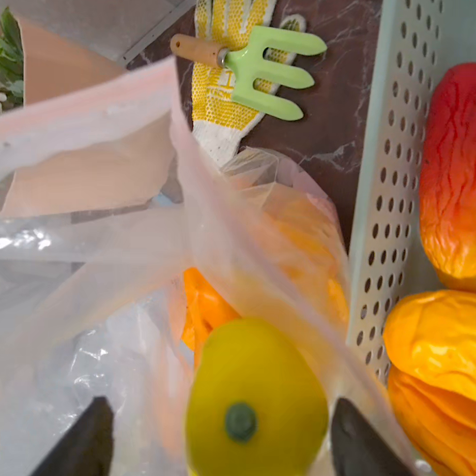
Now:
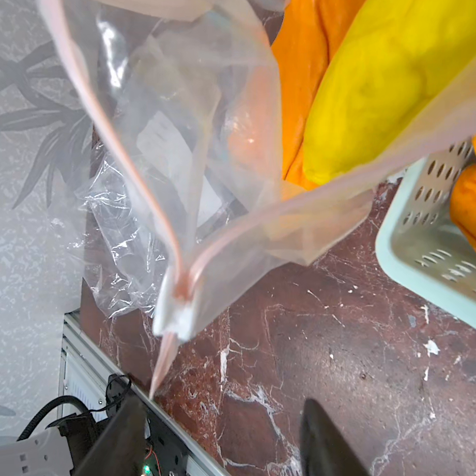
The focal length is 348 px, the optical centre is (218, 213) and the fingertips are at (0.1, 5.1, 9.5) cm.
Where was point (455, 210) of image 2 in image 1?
[395, 410]
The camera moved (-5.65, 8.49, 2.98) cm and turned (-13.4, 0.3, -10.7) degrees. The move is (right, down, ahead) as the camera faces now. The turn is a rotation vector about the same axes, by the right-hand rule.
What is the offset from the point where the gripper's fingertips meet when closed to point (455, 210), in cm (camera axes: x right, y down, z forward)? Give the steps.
Match in image 1: (395, 410)
Lens distortion: small, but non-square pixels can throw off triangulation
Depth by eye ≈ 22.0 cm
Right of the camera = (x - centre x) × depth / focal length = (455 - 218) × 22.0 / 348 = 15.0 cm
Down from the camera = (y - centre y) × depth / focal length = (210 - 213) × 22.0 / 348 = -0.2 cm
Offset = (right, down, depth) - fingertips = (15.0, -0.2, 22.0) - (0.1, 5.1, 9.5) = (14.9, -5.3, 12.5) cm
Is that point where the fingertips would close? no
